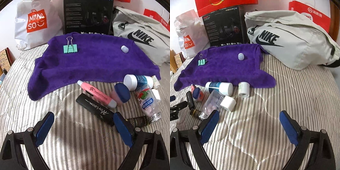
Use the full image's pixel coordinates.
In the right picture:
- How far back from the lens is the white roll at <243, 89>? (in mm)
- approx. 195 millimeters
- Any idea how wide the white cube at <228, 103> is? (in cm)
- approx. 3.3 centimeters
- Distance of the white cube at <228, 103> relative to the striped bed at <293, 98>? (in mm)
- approx. 169 millimeters
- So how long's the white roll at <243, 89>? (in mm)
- approx. 39 millimeters
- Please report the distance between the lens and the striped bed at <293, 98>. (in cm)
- approx. 19.4 centimeters
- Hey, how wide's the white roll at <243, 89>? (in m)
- approx. 0.028 meters
